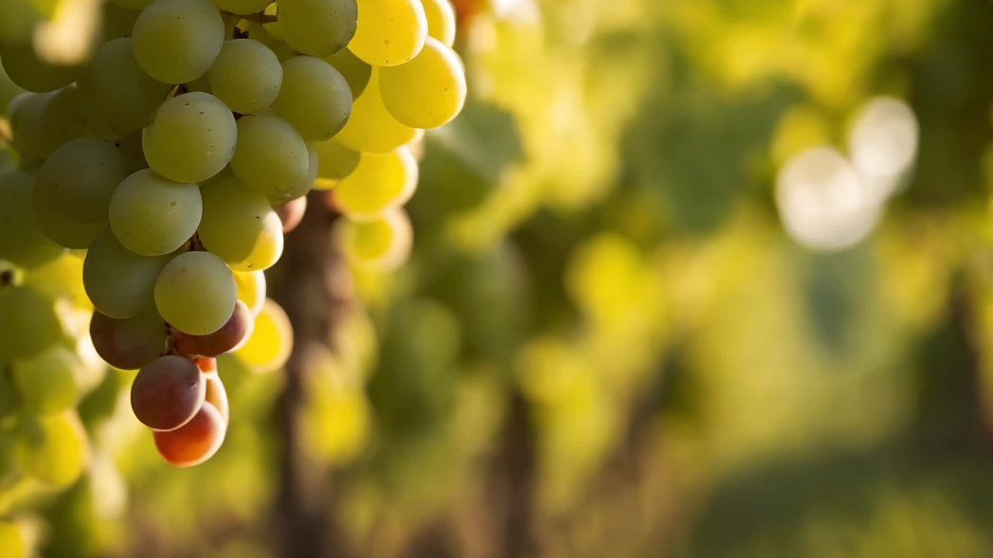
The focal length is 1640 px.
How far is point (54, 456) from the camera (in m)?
0.347
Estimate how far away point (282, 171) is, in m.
0.270
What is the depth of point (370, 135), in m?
0.294
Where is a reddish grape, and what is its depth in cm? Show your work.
Position in the image: (219, 336)
Endpoints: (177, 351), (253, 320)
Size in the image = sqrt((253 - 177)^2 + (351 - 320)^2) = 82 px
Actual size ≈ 1.4 cm
Distance = focal length * actual size / size in the image = 1640 * 1.4 / 82 = 28.0 cm
